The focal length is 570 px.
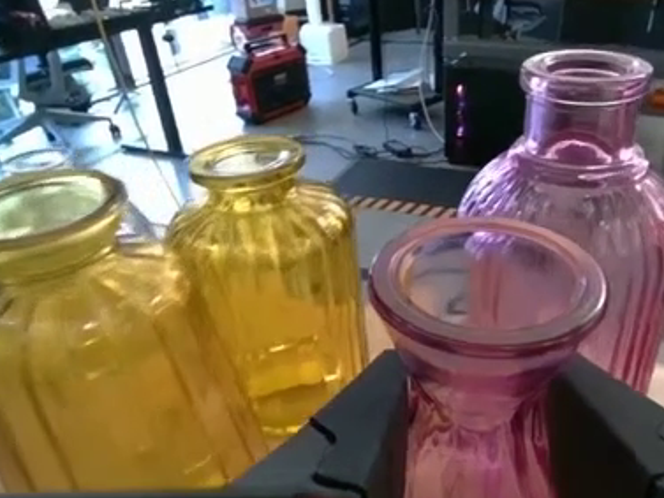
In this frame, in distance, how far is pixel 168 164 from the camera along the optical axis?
10.464 ft

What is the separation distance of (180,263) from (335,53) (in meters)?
4.613

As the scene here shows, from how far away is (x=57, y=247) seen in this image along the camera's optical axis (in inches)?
4.88

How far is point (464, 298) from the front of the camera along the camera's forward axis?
0.099 meters

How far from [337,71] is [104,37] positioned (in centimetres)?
224.3

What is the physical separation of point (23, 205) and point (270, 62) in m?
3.587

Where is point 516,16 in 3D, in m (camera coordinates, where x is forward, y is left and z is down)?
(3.328, -1.104, -1.388)

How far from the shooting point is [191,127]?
11.671ft

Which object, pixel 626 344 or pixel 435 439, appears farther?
pixel 626 344

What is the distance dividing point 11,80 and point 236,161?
3.576 meters

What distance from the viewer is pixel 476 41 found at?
2892 millimetres

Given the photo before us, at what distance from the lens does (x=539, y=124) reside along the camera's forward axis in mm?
133

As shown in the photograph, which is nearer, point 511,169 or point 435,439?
point 435,439

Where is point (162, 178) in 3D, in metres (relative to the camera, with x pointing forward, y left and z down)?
(3.060, 0.831, -0.350)

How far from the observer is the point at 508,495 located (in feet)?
0.297

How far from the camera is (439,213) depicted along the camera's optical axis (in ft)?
7.957

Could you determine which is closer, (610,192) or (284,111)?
(610,192)
